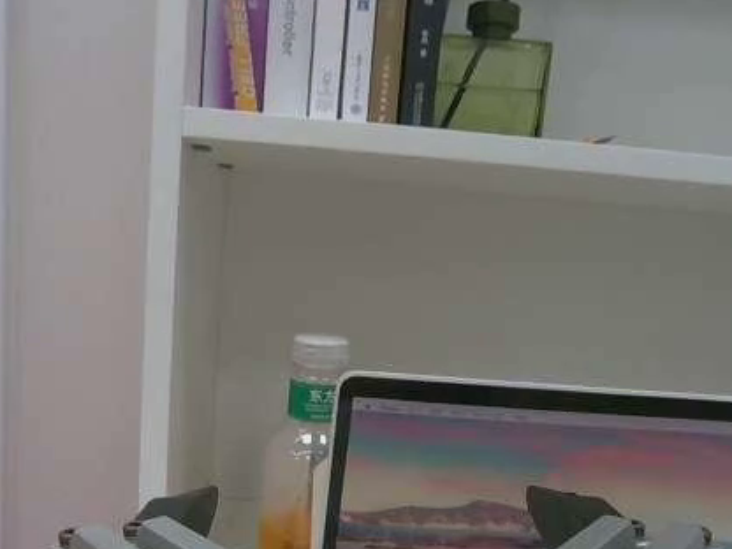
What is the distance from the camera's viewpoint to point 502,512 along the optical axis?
36.3 centimetres

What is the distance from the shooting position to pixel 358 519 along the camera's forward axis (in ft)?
1.178

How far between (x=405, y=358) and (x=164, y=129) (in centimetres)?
35.7

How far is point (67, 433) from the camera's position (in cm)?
68.4

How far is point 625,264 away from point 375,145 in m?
0.376

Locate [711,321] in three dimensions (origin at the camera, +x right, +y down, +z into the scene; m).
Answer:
(0.353, 0.049, 0.718)

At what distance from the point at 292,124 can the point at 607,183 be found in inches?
9.16

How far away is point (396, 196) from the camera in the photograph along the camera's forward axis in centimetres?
68.5

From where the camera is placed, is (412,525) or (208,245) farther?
(208,245)

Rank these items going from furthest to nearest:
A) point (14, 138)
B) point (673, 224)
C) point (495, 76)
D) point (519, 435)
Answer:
1. point (673, 224)
2. point (14, 138)
3. point (495, 76)
4. point (519, 435)

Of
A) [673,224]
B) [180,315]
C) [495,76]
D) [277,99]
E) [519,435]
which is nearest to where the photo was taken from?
[519,435]

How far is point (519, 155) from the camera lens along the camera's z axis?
1.462 feet

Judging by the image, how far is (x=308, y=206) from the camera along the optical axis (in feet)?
2.224

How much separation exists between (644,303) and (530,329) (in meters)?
0.120

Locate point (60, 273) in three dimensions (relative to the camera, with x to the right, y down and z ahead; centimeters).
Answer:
(-30.2, -0.1, 67.4)

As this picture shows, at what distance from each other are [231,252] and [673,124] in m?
0.448

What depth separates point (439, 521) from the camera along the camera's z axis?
1.188 ft

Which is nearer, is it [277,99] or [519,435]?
[519,435]

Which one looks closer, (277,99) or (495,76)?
(277,99)

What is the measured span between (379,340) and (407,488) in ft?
1.118

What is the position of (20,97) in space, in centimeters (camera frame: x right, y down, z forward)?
(-32.9, -16.8, 66.1)

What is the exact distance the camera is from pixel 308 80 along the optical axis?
0.490m

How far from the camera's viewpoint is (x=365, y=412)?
33.9 centimetres
